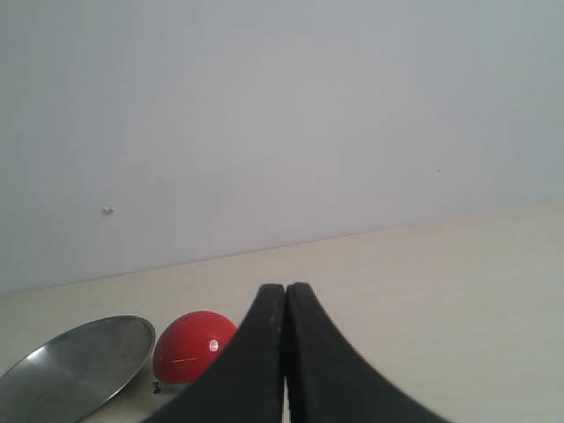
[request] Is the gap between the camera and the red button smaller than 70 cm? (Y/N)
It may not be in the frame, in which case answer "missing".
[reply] Y
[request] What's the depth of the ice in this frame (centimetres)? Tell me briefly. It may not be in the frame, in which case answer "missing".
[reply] missing
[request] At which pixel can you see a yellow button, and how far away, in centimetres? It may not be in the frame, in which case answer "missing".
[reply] missing
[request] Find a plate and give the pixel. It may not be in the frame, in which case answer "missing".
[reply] column 79, row 367
